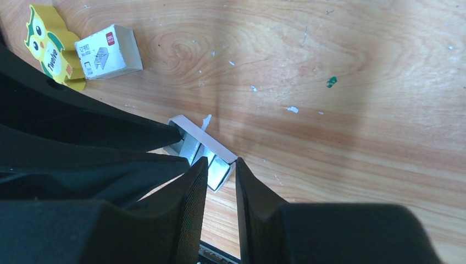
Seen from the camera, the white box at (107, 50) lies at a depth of 0.18 metres.
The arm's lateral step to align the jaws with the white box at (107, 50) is 0.09 metres to the left.
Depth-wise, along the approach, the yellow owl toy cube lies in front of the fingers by 0.11 metres.
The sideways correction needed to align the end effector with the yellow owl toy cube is 0.16 metres to the left.
